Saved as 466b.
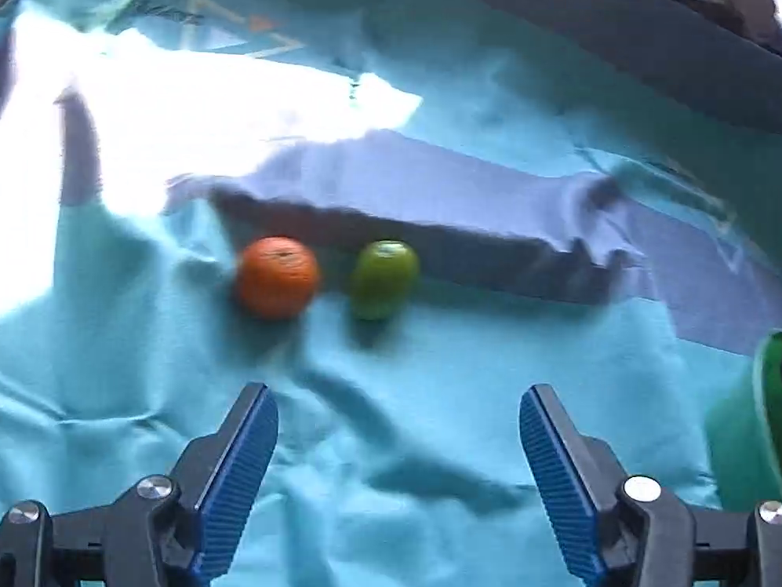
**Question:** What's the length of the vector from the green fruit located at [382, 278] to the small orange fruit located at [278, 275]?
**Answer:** 5.5cm

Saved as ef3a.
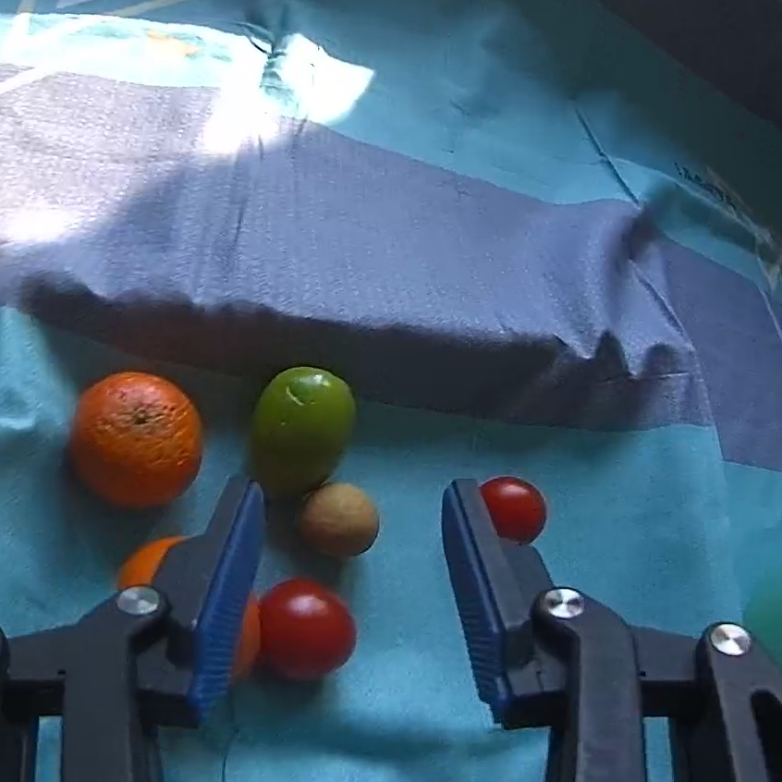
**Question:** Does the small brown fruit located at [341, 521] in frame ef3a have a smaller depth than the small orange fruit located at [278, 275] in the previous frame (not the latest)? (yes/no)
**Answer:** yes

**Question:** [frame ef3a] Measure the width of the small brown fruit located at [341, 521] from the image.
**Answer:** 2.5cm

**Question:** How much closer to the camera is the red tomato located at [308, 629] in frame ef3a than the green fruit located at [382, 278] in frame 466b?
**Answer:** 10.0cm

